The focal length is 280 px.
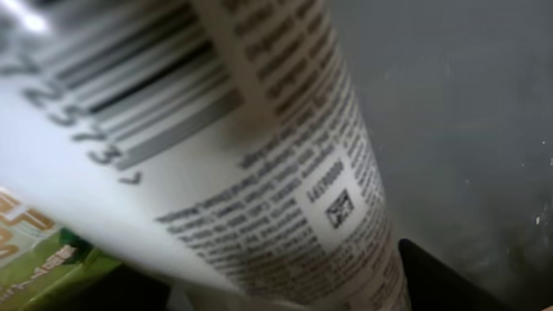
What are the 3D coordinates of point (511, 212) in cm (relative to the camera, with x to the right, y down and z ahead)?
(11.9, 2.8, 14.1)

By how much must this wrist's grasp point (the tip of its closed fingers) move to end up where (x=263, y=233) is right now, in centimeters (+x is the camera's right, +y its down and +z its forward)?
(-0.2, -1.8, -3.7)

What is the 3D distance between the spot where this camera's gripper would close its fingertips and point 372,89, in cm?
7.3

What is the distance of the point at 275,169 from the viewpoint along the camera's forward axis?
0.054 m

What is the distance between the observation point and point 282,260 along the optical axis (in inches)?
2.43

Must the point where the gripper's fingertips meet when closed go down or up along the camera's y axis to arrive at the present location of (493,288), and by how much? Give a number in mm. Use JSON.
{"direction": "down", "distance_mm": 36}

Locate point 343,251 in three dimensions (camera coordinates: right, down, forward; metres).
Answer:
(0.015, 0.022, 0.066)

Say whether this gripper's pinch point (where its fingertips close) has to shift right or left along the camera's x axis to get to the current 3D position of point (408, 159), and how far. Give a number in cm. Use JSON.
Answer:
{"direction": "right", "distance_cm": 5.8}

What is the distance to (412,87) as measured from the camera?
11.4 centimetres

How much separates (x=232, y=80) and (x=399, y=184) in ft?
0.334

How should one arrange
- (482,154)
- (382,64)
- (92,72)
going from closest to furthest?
(92,72) → (382,64) → (482,154)

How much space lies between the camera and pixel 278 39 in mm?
48

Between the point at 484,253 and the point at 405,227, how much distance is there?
0.170 ft

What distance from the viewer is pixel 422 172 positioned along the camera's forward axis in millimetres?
125

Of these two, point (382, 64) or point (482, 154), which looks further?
point (482, 154)

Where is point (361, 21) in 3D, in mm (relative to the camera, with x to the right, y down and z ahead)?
(31, -50, 103)

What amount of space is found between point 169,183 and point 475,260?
0.524 ft

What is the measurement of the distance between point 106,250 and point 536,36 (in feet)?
0.589

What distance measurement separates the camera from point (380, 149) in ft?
0.386

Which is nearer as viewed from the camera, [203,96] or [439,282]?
[203,96]

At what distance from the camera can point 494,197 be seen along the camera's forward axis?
0.136 meters

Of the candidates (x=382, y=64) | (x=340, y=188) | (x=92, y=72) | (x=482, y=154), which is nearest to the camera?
(x=92, y=72)

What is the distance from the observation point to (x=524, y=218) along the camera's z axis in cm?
14.3

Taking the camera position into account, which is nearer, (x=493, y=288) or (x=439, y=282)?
(x=439, y=282)

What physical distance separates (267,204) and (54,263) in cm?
5.7

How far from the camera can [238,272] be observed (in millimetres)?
63
